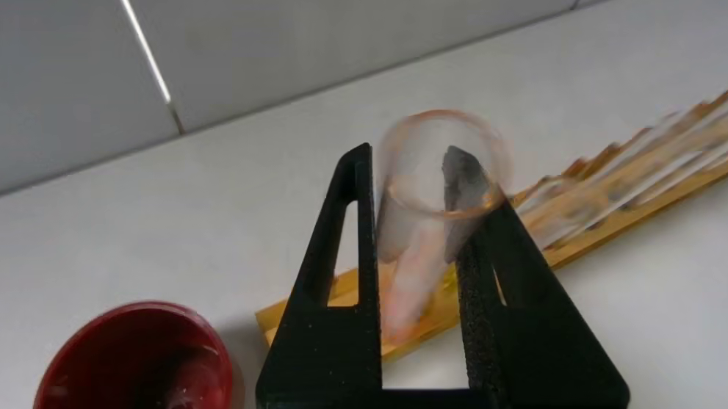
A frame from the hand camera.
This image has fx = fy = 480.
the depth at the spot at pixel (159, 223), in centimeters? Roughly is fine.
Approx. 34 centimeters.

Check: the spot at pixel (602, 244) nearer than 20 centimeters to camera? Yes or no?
No.

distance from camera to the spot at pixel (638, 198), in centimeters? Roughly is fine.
Approx. 29 centimeters.

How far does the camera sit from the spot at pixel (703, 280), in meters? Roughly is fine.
Approx. 0.36 meters.

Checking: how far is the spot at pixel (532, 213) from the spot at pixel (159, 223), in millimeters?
Approx. 253 millimeters.

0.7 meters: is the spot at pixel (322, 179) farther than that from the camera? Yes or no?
No.

